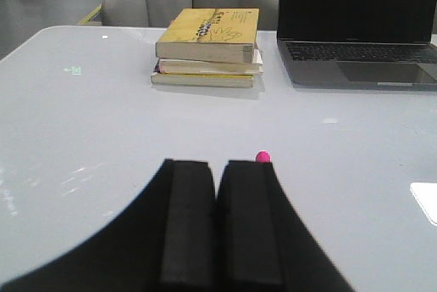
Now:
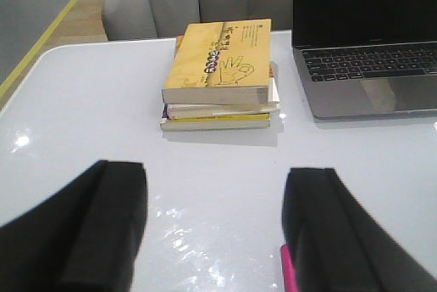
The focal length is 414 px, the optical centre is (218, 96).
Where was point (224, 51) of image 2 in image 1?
[215, 24]
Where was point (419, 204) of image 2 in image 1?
[384, 142]
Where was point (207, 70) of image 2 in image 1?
[198, 34]
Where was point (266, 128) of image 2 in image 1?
[249, 88]
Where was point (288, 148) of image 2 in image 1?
[268, 102]
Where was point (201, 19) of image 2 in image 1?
hidden
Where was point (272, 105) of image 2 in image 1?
[255, 67]
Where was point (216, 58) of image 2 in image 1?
[207, 28]
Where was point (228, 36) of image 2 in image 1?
[219, 17]
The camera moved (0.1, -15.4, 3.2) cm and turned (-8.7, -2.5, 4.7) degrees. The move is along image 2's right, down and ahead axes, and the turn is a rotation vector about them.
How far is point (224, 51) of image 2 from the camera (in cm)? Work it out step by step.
Match in image 1: (215, 24)
Lens distortion: small
Without the rotation = (215, 24) rotated by (8.7, 2.5, -4.7) degrees = (225, -43)
Disparity in y = -43 - 51 = -94 px
Pixels from centre = -43 - 96 = -139 px
Depth = (focal length * move down - pixels from centre * move ahead) / disparity = (414 * (-15.4) - (-139) * 3.2) / (-94) = (-6375.6 - (-444.8)) / (-94) = -5930.8 / (-94) = 63.1 cm
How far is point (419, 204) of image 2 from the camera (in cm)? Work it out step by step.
Match in image 1: (384, 142)
Lens distortion: small
Without the rotation = (384, 142) rotated by (8.7, 2.5, -4.7) degrees = (406, 65)
Disparity in y = 65 - 204 = -139 px
Pixels from centre = 65 - 96 = -31 px
Depth = (focal length * move down - pixels from centre * move ahead) / disparity = (414 * (-15.4) - (-31) * 3.2) / (-139) = (-6375.6 - (-99.2)) / (-139) = -6276.4 / (-139) = 45.2 cm
